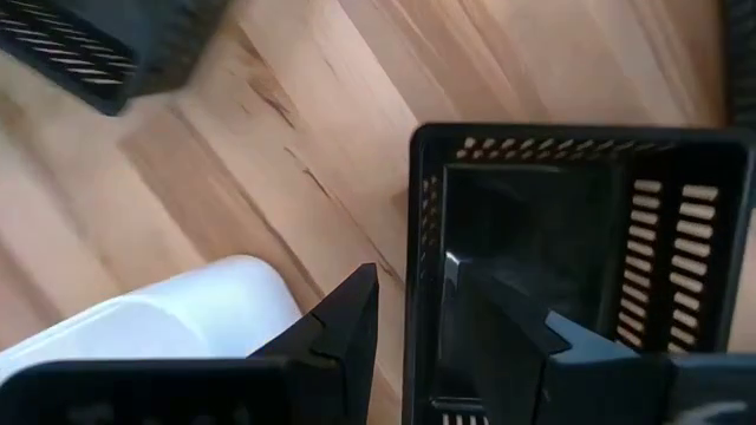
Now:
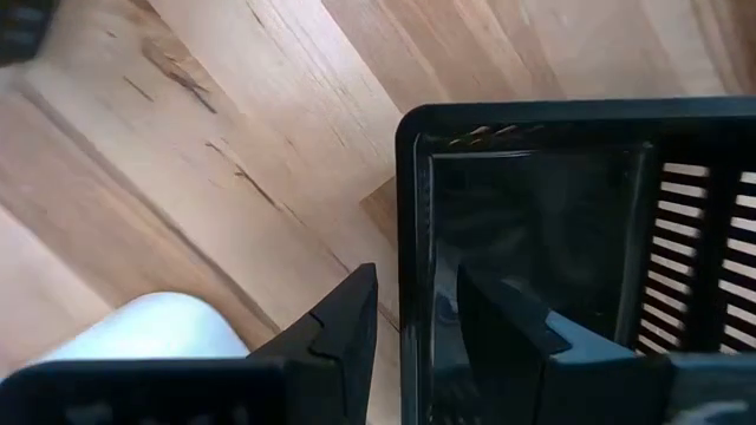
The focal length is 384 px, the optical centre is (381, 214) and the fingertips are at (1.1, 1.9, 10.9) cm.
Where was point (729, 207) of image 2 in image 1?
[680, 213]
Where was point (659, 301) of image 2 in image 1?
[632, 296]
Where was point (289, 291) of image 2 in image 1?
[332, 262]
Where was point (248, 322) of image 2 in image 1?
[299, 284]
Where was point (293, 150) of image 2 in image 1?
[344, 155]
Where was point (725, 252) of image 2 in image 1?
[673, 251]
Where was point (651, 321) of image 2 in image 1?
[626, 314]
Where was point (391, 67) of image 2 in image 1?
[419, 99]
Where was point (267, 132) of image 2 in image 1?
[327, 142]
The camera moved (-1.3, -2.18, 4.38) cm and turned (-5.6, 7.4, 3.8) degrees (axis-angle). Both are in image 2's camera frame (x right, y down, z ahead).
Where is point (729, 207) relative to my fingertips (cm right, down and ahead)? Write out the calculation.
Same point in image 1: (680, 213)
Lens distortion: small
Corrected for the turn = (680, 213) rotated by (5.6, -7.4, -3.8) degrees = (607, 160)
Parallax in x = 607 - 729 = -122 px
Pixels from centre = 607 - 381 = 226 px
Depth = (focal length * move right - pixels from centre * move ahead) / parallax = (384 * (-1.3) - 226 * 4.38) / (-122) = (-499.2 - 989.88) / (-122) = -1489.08 / (-122) = 12.2 cm
Right of the camera = (x - centre x) * depth / focal length = (729 - 381) * 12.2 / 384 = 11.1 cm
Down from the camera = (y - centre y) * depth / focal length = (207 - 214) * 12.2 / 384 = -0.2 cm
From the fingertips = (right, down, depth) - fingertips = (11.1, -0.2, 12.2) - (1.1, 1.9, 10.9) = (10.0, -2.1, 1.3) cm
Between the fingers? no
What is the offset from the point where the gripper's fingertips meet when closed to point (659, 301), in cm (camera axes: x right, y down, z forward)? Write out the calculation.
Same point in image 1: (632, 296)
Lens distortion: small
Corrected for the turn = (632, 296) rotated by (5.6, -7.4, -3.8) degrees = (567, 239)
Parallax in x = 567 - 659 = -92 px
Pixels from centre = 567 - 381 = 186 px
Depth = (focal length * move right - pixels from centre * move ahead) / parallax = (384 * (-1.3) - 186 * 4.38) / (-92) = (-499.2 - 814.68) / (-92) = -1313.88 / (-92) = 14.3 cm
Right of the camera = (x - centre x) * depth / focal length = (659 - 381) * 14.3 / 384 = 10.4 cm
Down from the camera = (y - centre y) * depth / focal length = (301 - 214) * 14.3 / 384 = 3.2 cm
From the fingertips = (right, down, depth) - fingertips = (10.4, 3.2, 14.3) - (1.1, 1.9, 10.9) = (9.3, 1.3, 3.4) cm
Between the fingers? no
